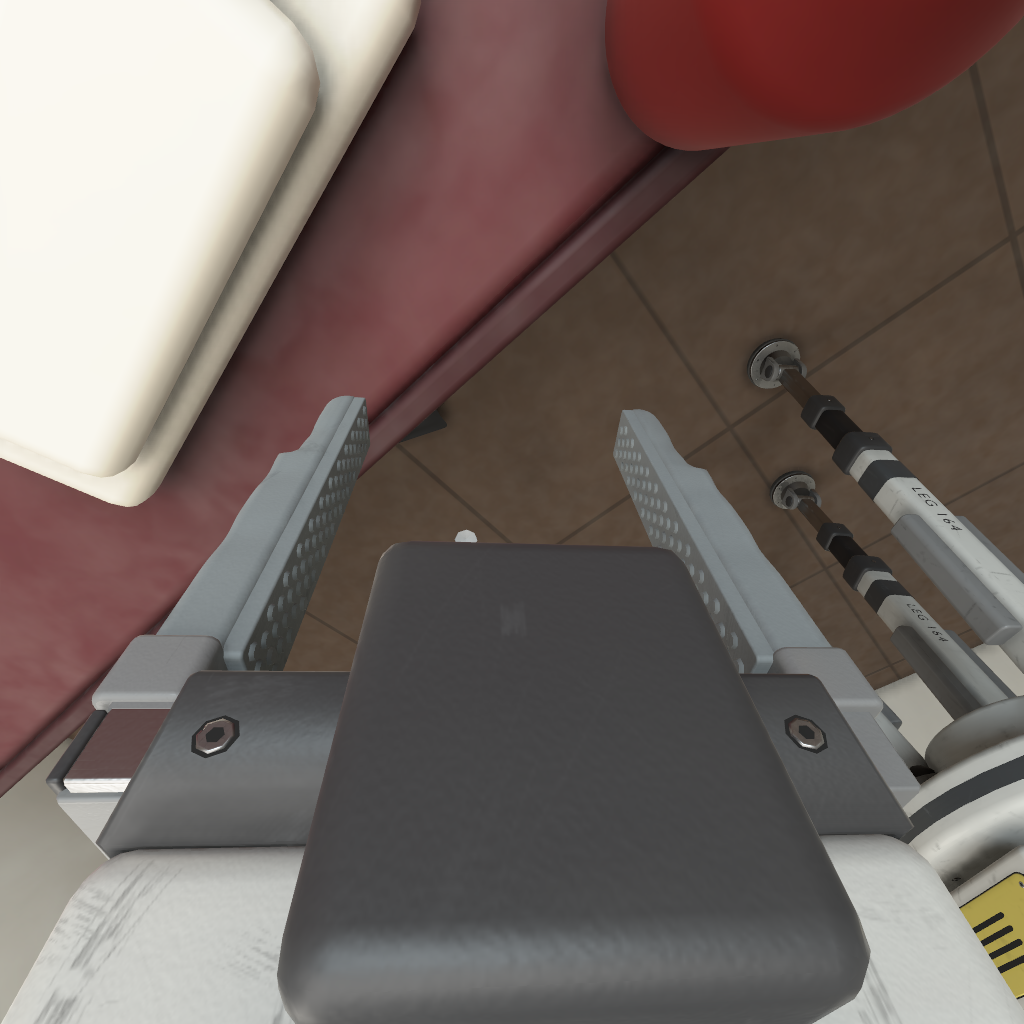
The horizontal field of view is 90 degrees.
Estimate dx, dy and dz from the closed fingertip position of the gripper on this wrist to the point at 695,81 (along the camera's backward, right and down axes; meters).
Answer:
(0.051, 0.047, -0.070)

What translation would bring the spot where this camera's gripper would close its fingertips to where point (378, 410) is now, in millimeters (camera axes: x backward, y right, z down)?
(-80, -59, -21)

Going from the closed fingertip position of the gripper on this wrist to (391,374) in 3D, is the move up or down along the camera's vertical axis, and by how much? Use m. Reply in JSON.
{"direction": "up", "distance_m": 0.035}

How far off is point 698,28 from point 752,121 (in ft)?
0.075

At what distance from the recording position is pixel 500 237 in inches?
7.98

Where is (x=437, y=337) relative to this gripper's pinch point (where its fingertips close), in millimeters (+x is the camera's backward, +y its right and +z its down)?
(-59, -27, -49)

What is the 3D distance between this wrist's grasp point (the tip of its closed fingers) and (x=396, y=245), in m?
0.096

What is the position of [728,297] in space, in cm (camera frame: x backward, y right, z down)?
(-93.2, 39.7, -39.3)

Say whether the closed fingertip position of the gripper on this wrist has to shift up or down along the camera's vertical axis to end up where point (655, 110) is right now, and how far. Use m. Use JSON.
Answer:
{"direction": "up", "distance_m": 0.091}

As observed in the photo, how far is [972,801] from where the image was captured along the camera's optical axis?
0.423 metres

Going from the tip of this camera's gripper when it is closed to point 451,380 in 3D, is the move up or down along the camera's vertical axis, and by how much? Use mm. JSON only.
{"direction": "up", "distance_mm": 33}

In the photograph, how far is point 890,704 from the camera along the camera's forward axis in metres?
1.615

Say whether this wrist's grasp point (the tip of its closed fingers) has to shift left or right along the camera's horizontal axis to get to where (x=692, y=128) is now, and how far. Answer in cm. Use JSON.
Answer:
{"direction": "right", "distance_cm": 5.6}

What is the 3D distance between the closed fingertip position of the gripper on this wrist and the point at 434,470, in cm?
96.3

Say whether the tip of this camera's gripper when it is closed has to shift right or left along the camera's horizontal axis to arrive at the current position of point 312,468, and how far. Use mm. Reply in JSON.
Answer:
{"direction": "left", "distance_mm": 42}

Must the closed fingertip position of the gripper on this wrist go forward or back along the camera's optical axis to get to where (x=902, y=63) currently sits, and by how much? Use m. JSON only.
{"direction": "back", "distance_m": 0.078}

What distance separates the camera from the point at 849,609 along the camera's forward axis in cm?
143.5

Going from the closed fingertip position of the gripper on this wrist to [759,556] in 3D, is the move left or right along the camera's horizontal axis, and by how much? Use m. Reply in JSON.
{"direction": "right", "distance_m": 0.057}

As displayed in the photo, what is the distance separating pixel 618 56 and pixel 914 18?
0.101m
